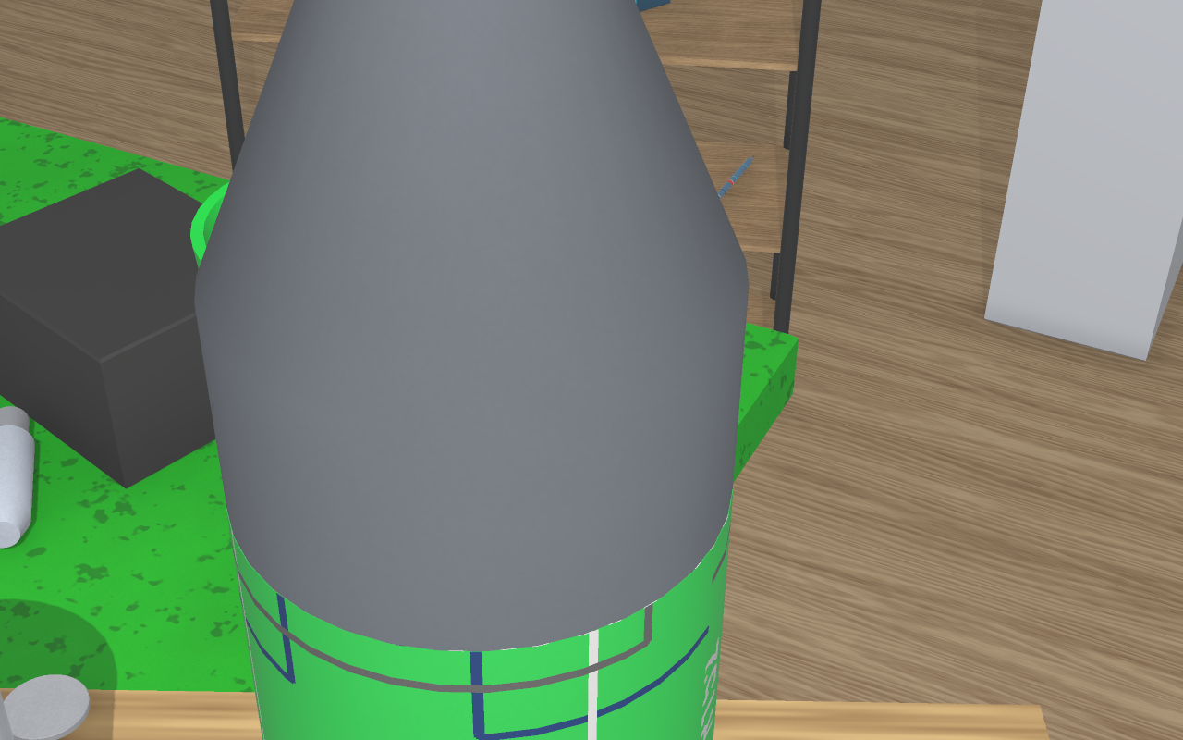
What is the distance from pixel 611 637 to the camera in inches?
8.67

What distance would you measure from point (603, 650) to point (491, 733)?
0.065ft

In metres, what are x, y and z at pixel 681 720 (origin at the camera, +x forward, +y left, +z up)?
(0.244, -0.014, -0.053)

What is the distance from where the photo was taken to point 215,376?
21.2 cm

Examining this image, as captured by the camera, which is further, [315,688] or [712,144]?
[712,144]

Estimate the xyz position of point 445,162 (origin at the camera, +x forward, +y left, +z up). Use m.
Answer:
(0.186, 0.017, 0.024)

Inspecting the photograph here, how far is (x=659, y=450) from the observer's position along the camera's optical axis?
20.7 centimetres

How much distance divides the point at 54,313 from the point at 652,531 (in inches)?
12.00

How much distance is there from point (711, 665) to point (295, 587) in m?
0.069

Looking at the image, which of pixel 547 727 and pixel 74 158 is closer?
pixel 547 727

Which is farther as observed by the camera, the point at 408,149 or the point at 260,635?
the point at 260,635

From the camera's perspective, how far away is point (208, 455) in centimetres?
49.1

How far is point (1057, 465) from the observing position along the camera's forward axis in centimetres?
178.4

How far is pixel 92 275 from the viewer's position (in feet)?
1.593

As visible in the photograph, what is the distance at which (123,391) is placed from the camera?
460 millimetres

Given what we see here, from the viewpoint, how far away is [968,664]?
5.045 feet

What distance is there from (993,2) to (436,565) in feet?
9.200
